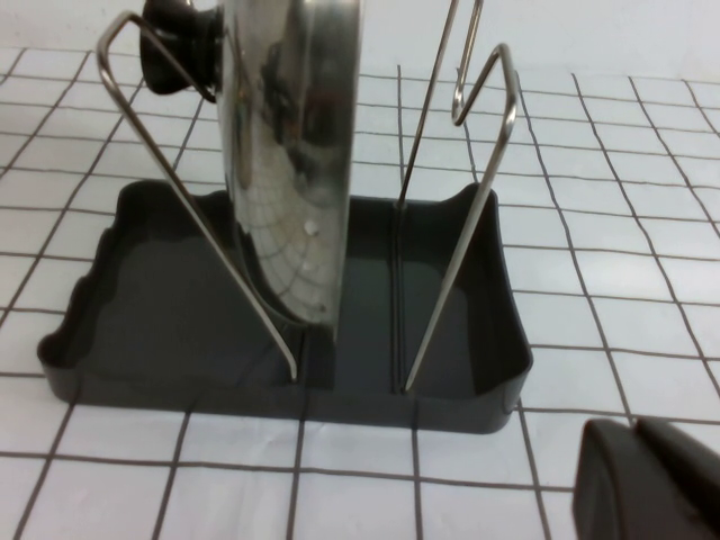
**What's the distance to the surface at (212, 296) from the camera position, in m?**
~0.356 meters.

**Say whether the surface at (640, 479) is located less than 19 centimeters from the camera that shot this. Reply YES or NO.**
YES.

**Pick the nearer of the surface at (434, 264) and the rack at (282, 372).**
The rack at (282, 372).

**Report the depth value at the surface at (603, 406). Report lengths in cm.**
~33.0 centimeters.

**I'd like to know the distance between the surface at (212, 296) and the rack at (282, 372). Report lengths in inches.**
~2.5 inches.

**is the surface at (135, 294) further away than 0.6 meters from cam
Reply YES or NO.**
NO.

